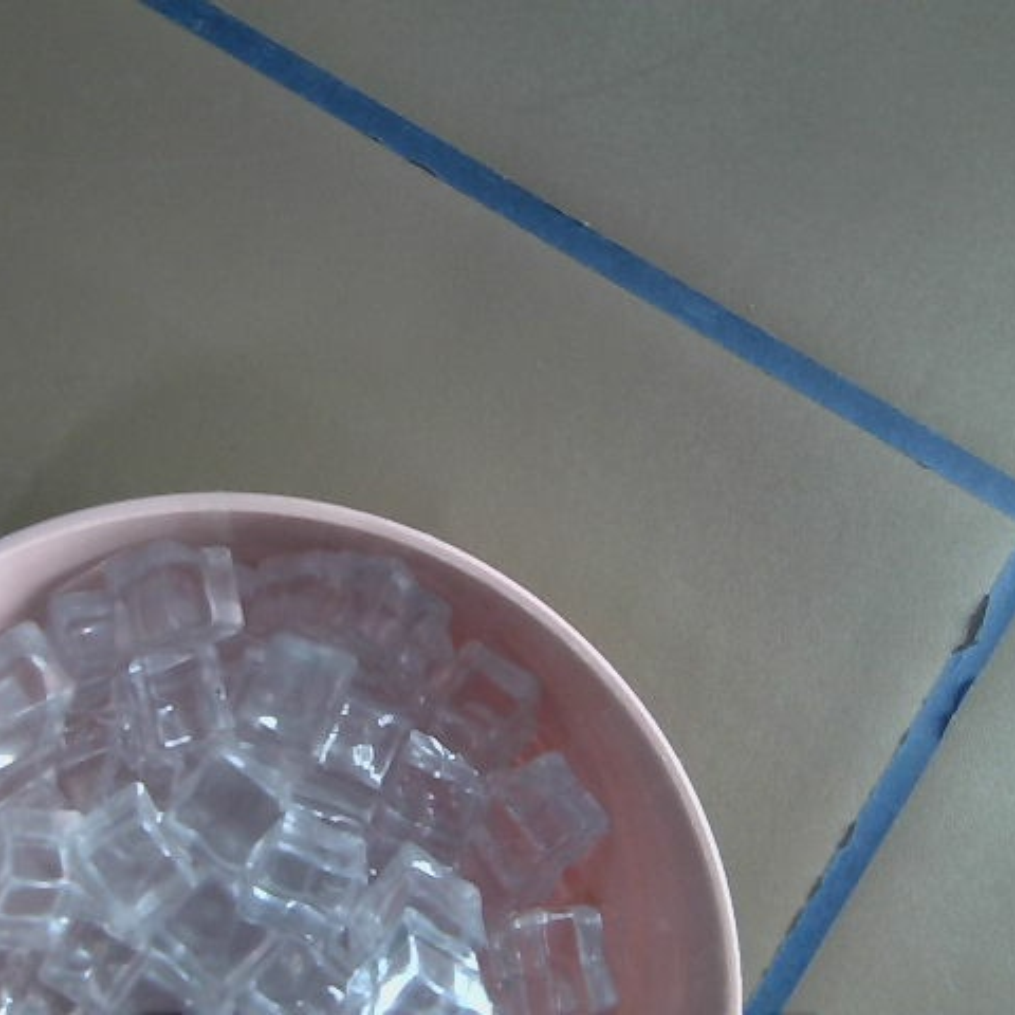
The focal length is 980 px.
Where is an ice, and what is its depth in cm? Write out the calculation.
Pixel: (546, 956)
Opposite edges: (492, 969), (606, 958)
Size in pixels = sqrt((606 - 492)^2 + (969 - 958)^2) = 115 px
Actual size ≈ 2.8 cm
Depth = focal length * actual size / size in pixels = 980 * 2.8 / 115 = 23.9 cm
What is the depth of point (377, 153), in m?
0.286
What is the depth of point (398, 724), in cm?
23.4
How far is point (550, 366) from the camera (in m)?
0.287
